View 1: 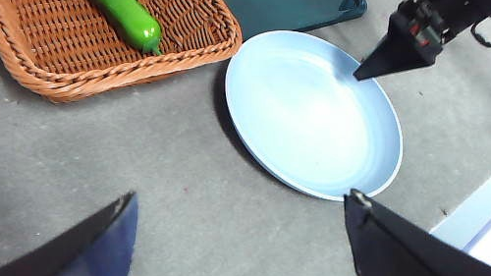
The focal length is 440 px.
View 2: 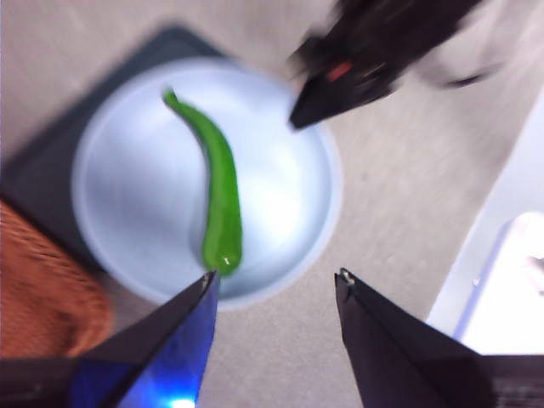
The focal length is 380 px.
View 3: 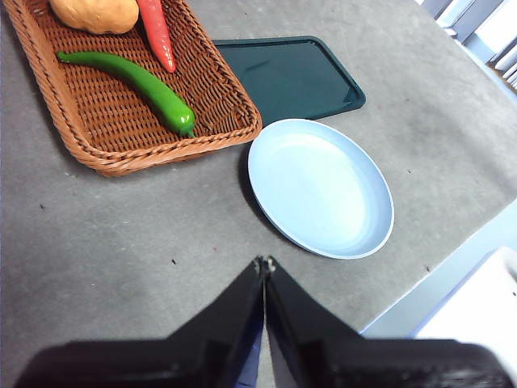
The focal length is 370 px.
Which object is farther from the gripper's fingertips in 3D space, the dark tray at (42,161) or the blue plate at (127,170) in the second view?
The dark tray.
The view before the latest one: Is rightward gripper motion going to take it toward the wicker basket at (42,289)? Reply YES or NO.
NO.
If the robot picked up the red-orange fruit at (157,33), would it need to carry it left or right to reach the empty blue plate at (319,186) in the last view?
Right.
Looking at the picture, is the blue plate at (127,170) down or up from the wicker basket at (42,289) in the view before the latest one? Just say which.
Up.
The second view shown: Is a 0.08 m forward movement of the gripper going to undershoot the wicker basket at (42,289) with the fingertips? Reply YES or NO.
YES.
